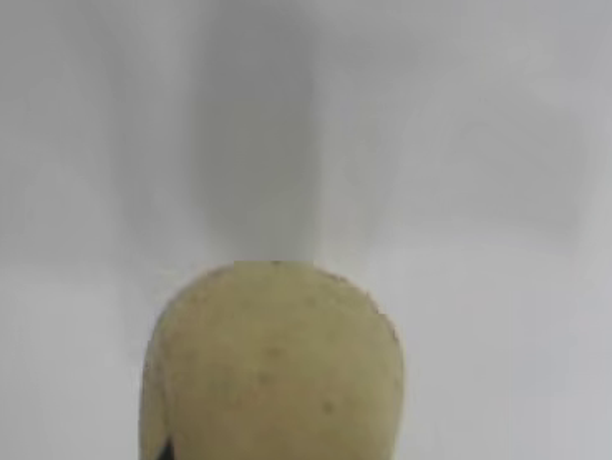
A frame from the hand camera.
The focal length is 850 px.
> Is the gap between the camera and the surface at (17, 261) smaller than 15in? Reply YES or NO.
YES
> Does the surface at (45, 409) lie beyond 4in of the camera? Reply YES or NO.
YES
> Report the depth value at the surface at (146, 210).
It's about 18.1cm away.
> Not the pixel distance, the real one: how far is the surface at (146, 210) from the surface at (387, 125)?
Best guess: 5.4cm.
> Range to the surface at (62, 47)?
Roughly 17.3cm.
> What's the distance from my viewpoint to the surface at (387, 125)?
Close to 17.0cm.
